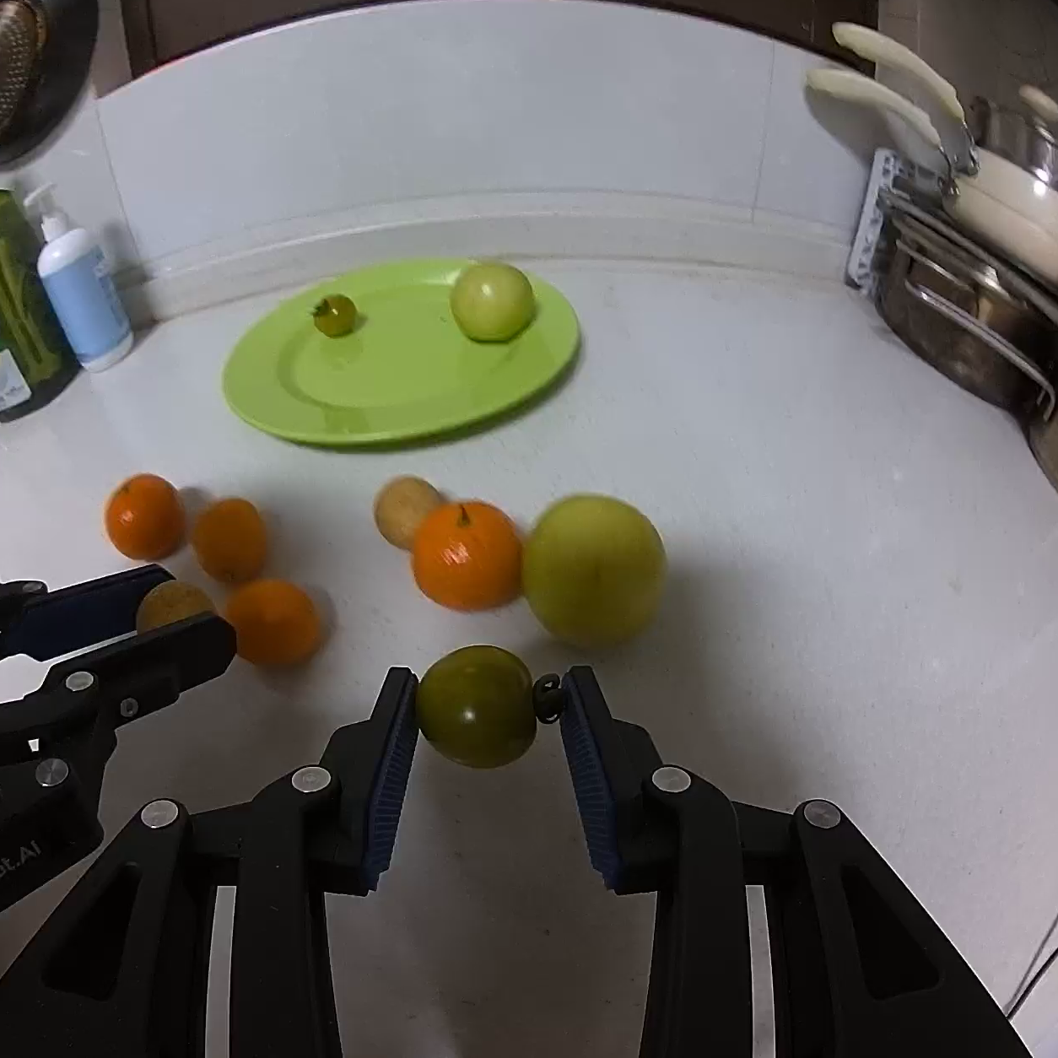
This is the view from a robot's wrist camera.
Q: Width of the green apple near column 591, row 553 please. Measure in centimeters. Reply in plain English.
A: The span of the green apple near column 591, row 553 from edge to edge is 4.5 cm.
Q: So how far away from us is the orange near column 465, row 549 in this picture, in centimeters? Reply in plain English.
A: The z-distance from the camera to the orange near column 465, row 549 is 17.3 cm.
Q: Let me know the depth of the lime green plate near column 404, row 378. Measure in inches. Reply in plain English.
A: Along the camera's viewing axis, the lime green plate near column 404, row 378 is 11.3 in out.
